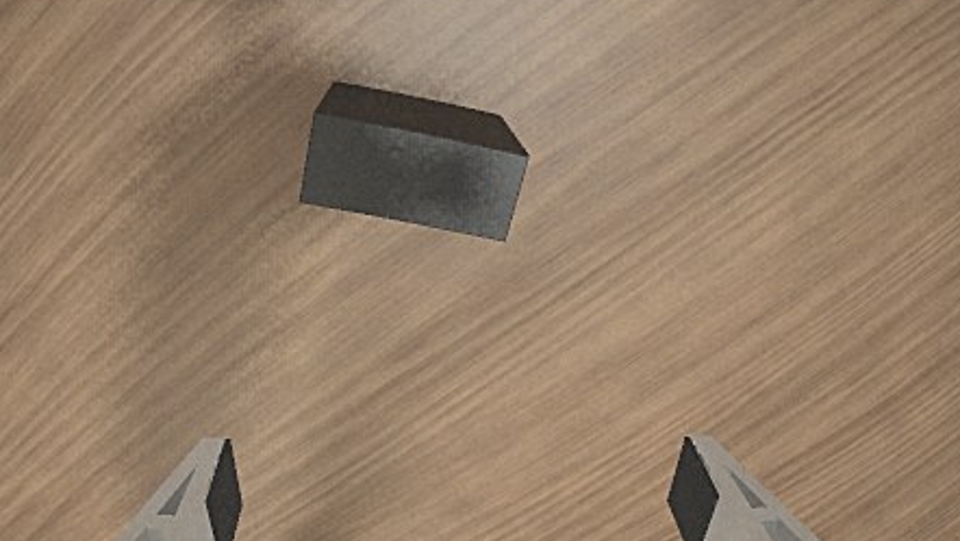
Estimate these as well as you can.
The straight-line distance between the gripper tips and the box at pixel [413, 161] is 203 mm.
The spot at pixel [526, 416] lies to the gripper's right.
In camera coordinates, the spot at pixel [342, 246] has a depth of 419 mm.
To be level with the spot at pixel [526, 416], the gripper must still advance 300 mm.
